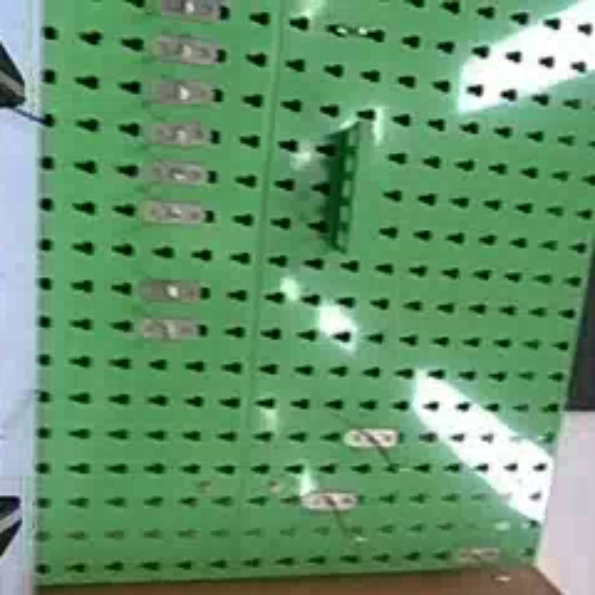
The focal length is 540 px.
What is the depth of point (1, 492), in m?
0.570
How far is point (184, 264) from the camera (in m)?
0.696
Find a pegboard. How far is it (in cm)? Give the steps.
Pixel: (326, 162)
Edge pixels: (43, 292), (581, 292)
Size in pixels = 581 − 43 = 538 px
Physical size ≈ 75.9 cm
Distance = focal length × physical size / size in pixels = 540 × 75.9 / 538 = 76.2 cm
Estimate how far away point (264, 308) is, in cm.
72.4
